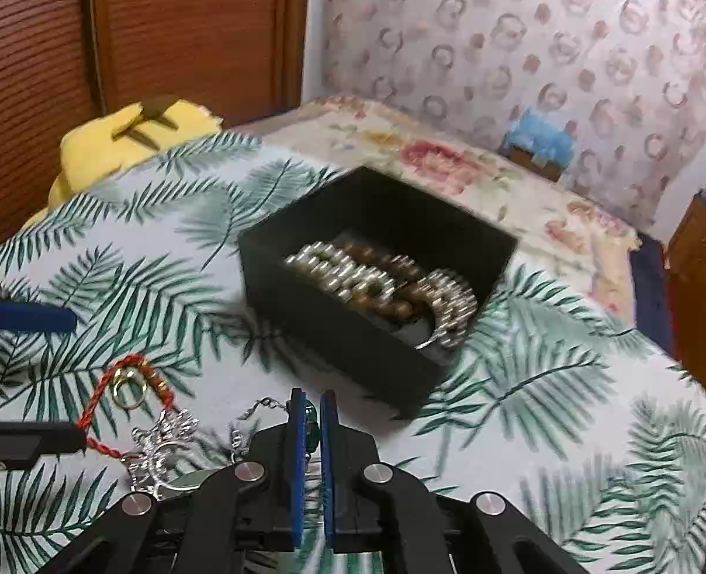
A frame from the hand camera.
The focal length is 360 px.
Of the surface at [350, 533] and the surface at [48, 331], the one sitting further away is the surface at [48, 331].
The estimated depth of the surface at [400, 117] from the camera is 52.4 inches.
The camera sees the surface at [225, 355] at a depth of 7.8 inches.
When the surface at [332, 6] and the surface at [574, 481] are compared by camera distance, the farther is the surface at [332, 6].
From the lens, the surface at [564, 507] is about 6.0 inches away.
